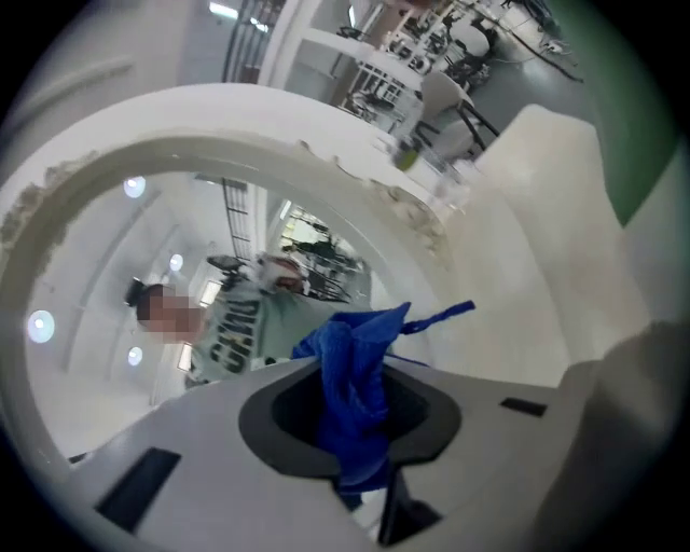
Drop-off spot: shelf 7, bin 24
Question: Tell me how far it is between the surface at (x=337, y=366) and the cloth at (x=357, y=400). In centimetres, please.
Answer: 2.3

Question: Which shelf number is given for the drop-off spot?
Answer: The drop-off spot is on shelf 7.

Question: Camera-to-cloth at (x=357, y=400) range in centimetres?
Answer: 7.7

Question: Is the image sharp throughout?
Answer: No, parts are blurry.

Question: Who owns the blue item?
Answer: Can't tell from the photo.

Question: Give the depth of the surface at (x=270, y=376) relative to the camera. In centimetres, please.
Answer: 7.3

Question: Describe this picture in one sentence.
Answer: A gripper holds a blue cloth in front of a mirror with a white decorated frame, with a person reflected in it and a cluttered room behind.

